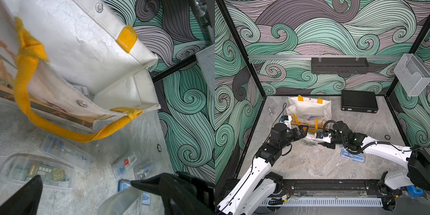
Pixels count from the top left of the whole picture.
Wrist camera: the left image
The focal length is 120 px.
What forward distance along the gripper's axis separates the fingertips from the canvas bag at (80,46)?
Approximately 20.8 centimetres
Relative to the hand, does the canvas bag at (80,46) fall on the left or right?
Left
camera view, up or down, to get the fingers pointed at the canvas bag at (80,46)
Up
